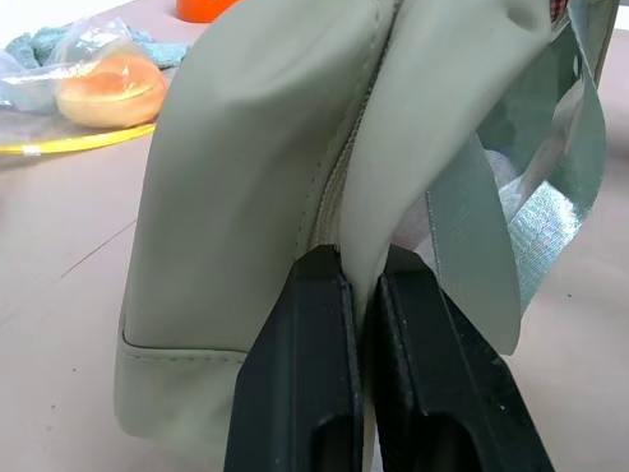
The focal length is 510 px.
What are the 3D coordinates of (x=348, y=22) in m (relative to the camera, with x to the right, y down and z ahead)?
(0.006, -0.038, 0.090)

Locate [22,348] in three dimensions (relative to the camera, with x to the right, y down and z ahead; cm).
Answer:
(-14.4, 5.6, 24.5)

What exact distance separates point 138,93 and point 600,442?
1.230 feet

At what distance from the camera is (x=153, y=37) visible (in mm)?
600

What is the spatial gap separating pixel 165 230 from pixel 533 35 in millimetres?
78

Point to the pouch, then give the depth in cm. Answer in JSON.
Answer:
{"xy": [269, 118], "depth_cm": 9.2}

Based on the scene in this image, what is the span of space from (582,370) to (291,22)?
7.96 inches

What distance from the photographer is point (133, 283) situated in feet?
0.370

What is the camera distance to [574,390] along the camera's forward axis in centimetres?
21.5

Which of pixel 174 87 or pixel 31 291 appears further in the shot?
pixel 31 291

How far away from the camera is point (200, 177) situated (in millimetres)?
98

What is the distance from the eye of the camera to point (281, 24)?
0.316 ft

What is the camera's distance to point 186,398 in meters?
0.122

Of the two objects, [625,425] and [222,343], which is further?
[625,425]

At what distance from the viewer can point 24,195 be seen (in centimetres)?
34.7

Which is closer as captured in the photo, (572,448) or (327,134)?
(327,134)

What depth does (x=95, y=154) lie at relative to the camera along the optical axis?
0.383m

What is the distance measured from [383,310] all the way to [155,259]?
5.8 centimetres
